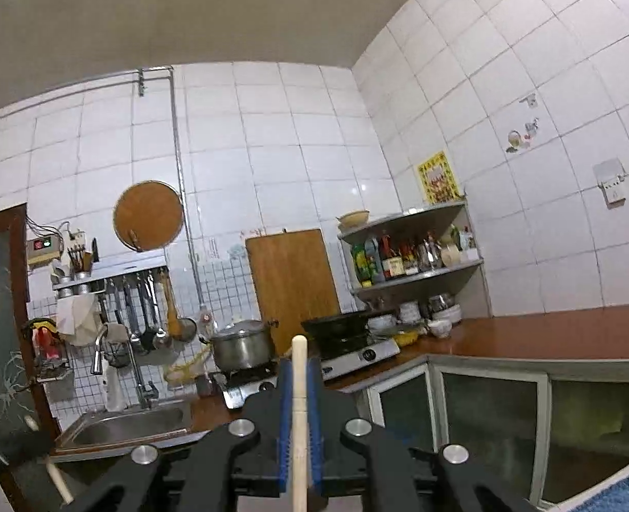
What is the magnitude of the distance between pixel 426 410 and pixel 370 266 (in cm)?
83.2

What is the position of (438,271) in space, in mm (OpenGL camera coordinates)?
(608, -65, -1463)

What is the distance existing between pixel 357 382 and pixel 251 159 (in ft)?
4.228

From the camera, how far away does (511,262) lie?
4.392ft

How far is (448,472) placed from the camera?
0.057 meters

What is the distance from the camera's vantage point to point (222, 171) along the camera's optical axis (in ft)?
5.297

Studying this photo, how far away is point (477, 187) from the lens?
1.471 m

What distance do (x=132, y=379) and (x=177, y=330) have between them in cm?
35.1

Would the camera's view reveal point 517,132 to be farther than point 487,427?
Yes

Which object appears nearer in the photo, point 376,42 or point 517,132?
point 517,132

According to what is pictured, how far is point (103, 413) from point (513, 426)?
1.658 meters

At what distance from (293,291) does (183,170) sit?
86.6cm

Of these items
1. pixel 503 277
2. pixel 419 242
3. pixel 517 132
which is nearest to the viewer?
pixel 517 132

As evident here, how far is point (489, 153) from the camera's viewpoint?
1359 millimetres

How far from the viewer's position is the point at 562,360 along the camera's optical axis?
0.646m

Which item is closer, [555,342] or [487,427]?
[555,342]

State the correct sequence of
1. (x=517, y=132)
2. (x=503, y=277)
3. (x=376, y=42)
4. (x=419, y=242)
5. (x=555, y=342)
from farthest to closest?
(x=376, y=42), (x=419, y=242), (x=503, y=277), (x=517, y=132), (x=555, y=342)

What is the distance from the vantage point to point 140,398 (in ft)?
3.640

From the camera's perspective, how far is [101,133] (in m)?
1.380

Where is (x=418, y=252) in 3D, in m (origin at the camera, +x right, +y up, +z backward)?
(0.546, 0.026, -1.596)

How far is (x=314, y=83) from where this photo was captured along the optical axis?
79.46 inches

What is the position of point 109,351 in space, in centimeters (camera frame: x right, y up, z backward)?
(-93.1, -41.5, -116.7)

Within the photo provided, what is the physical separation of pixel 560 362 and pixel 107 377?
1.710 metres
